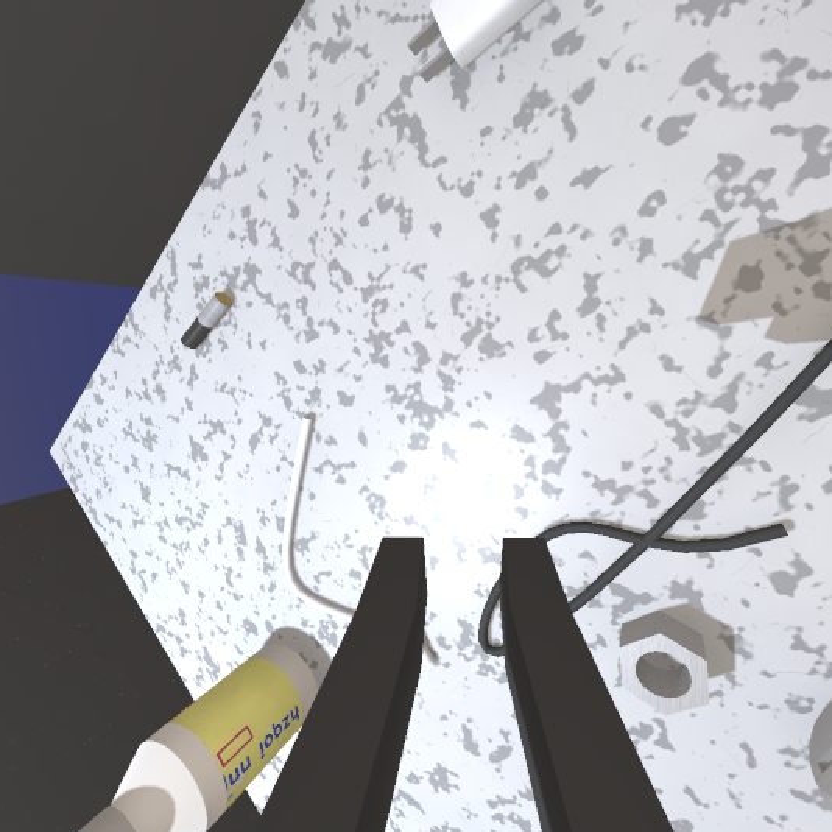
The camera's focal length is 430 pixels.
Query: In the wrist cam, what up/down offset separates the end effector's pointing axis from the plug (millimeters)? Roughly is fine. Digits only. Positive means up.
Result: 119
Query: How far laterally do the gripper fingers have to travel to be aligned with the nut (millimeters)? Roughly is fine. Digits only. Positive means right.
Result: 87
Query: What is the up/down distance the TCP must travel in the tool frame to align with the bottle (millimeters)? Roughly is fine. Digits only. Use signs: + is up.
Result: -190
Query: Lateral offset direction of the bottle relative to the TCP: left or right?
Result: left
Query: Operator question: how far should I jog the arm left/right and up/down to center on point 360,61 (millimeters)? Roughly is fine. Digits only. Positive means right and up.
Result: -49, 115
